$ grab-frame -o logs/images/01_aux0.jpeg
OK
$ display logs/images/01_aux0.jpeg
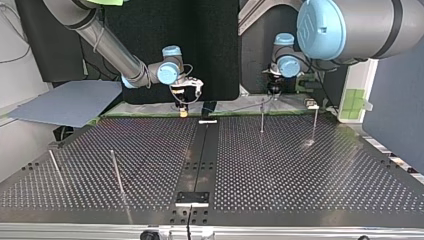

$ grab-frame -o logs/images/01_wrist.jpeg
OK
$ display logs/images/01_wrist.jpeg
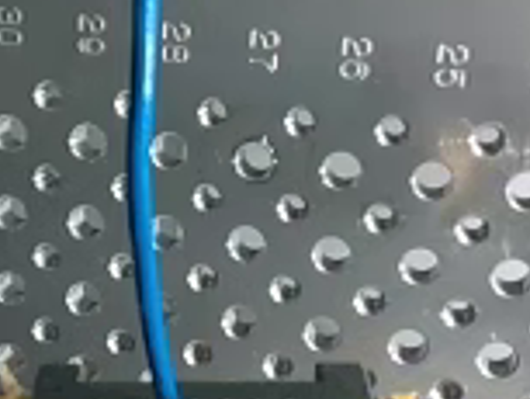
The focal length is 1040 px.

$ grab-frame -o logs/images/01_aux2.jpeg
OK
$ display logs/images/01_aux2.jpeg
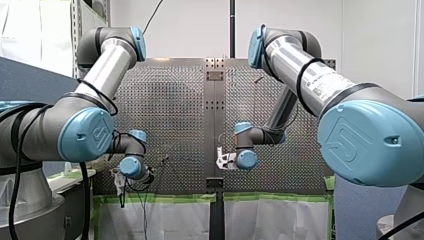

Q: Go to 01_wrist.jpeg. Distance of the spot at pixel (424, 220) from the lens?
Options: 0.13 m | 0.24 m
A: 0.24 m
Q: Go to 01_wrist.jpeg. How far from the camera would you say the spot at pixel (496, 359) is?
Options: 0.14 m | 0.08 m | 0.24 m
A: 0.24 m
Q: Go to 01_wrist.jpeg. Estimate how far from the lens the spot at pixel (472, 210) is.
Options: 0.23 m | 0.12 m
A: 0.23 m
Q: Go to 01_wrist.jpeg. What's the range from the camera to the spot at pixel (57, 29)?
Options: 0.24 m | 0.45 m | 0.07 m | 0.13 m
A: 0.24 m
